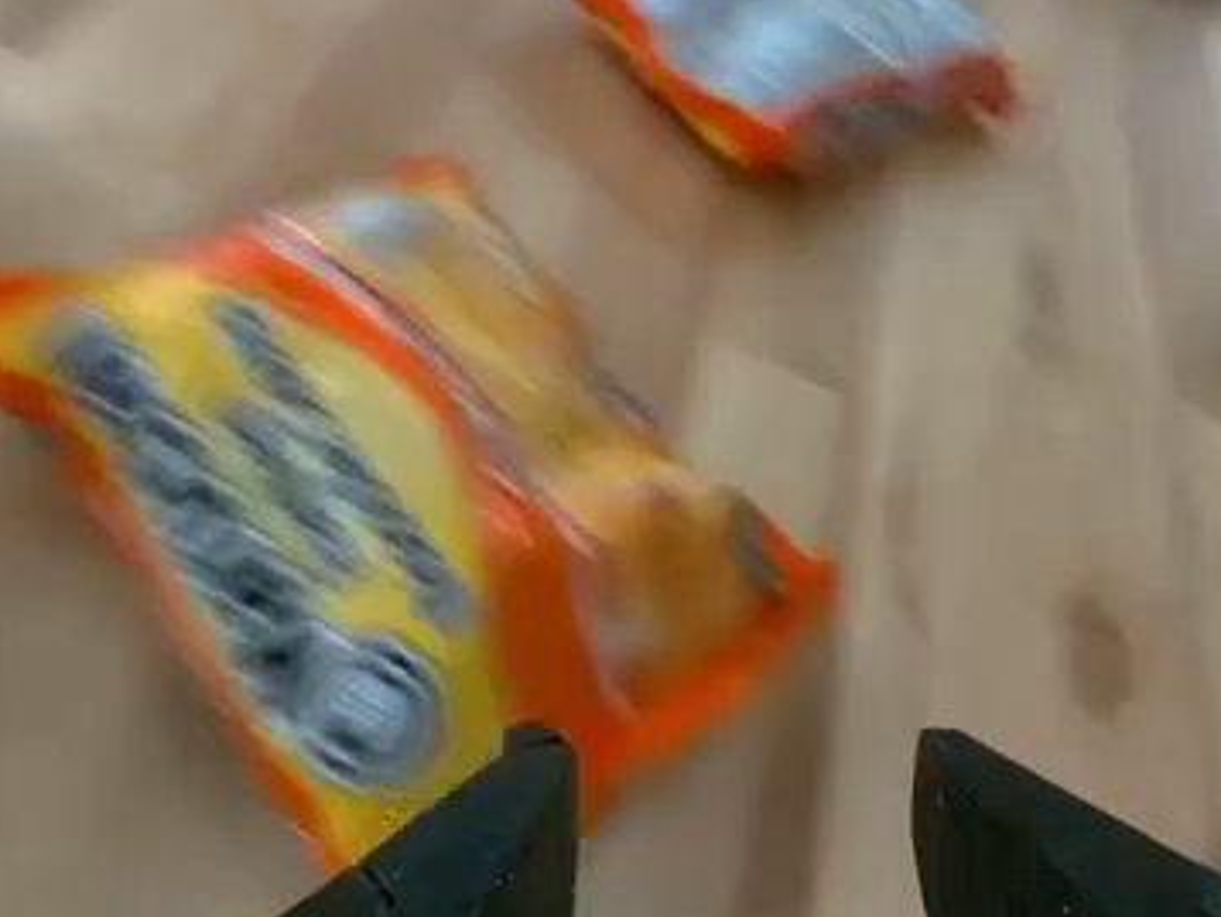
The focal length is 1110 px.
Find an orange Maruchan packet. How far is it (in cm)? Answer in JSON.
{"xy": [442, 562], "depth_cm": 18.0}
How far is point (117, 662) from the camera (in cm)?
19.8
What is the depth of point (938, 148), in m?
0.360
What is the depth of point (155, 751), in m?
0.193
